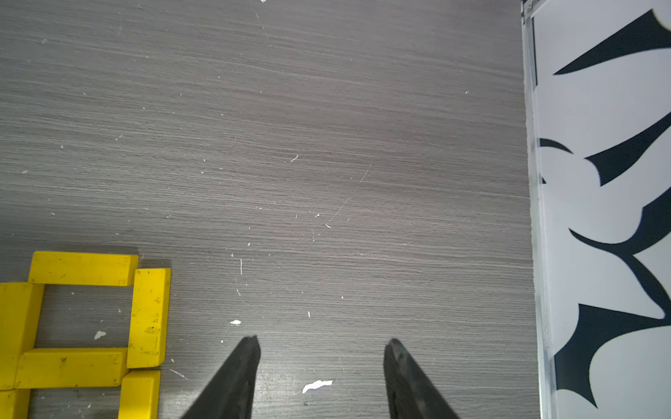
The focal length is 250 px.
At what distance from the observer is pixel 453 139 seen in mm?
343

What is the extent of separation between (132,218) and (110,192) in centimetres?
3.8

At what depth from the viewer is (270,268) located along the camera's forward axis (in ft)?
0.939

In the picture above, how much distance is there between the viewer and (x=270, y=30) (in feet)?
1.084

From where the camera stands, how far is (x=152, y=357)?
0.247m

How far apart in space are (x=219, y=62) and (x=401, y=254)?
1.068ft

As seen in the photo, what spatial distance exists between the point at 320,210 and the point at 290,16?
0.255 metres

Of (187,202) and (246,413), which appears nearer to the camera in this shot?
(246,413)

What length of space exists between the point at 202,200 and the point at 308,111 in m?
0.165

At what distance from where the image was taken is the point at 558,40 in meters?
0.385

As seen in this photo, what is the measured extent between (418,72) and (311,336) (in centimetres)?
35.5

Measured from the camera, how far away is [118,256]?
10.02 inches

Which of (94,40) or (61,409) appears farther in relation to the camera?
(94,40)

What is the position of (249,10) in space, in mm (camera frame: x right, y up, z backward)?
(-116, 251, -331)

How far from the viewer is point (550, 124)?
387 mm

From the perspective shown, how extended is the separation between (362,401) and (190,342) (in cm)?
20.0

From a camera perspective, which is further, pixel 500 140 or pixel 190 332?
pixel 500 140

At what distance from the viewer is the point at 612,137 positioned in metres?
0.314

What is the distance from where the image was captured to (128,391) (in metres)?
0.240

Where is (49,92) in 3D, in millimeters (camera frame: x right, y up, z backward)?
(-337, 129, -283)

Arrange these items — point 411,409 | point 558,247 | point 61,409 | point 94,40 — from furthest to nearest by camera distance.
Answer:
point 558,247 > point 94,40 > point 61,409 > point 411,409

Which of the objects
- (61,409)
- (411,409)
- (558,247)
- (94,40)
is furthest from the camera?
(558,247)

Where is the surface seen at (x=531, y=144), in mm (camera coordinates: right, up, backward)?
(298, 92, -380)
